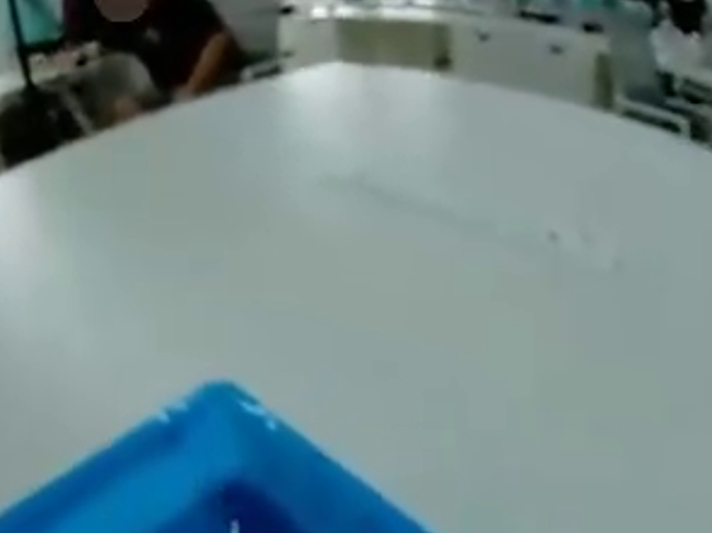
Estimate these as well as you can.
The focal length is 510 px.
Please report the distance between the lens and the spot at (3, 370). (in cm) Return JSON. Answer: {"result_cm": 26.2}
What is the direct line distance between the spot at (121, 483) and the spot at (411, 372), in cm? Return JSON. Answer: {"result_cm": 16.3}
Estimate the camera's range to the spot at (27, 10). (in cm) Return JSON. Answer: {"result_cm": 137.9}
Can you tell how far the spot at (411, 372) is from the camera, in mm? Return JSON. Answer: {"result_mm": 273}
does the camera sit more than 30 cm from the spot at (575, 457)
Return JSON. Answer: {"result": false}
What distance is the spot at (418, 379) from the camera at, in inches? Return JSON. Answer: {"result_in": 10.5}
